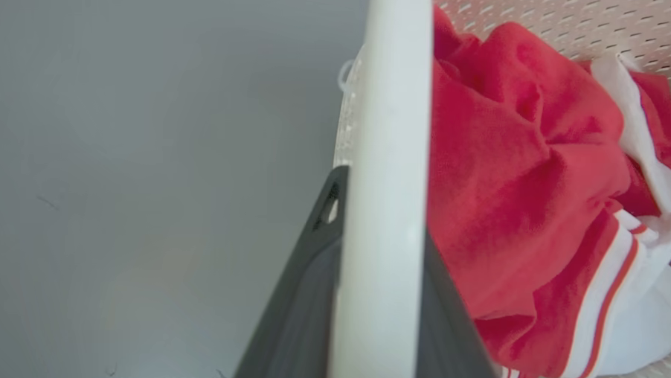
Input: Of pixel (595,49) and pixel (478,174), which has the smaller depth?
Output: Pixel (478,174) is closer.
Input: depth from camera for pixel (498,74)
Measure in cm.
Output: Its depth is about 12.9 cm.
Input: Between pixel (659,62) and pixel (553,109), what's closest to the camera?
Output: Pixel (553,109), it seems.
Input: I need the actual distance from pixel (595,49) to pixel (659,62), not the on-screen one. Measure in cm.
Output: ~3.9 cm
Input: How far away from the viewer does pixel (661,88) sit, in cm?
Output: Around 18.0 cm.
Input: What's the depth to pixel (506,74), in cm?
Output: 12.9 cm or so.
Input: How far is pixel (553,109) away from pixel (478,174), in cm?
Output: roughly 5.4 cm
